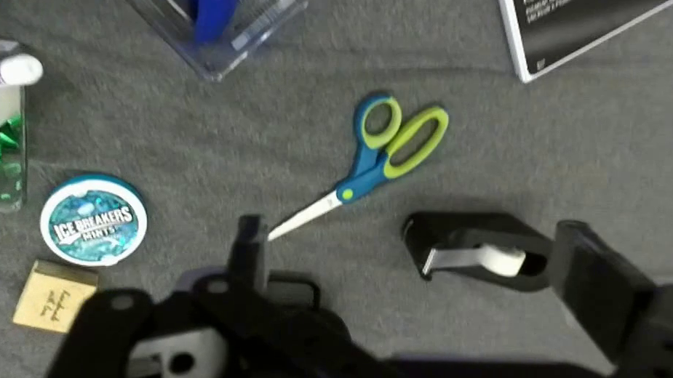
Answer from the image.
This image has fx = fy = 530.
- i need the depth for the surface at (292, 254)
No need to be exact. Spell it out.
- Fifty-two centimetres
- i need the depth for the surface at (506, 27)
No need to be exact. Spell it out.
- Forty-seven centimetres
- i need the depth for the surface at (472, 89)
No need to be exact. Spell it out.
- Forty-nine centimetres
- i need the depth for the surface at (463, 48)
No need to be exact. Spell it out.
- Forty-seven centimetres
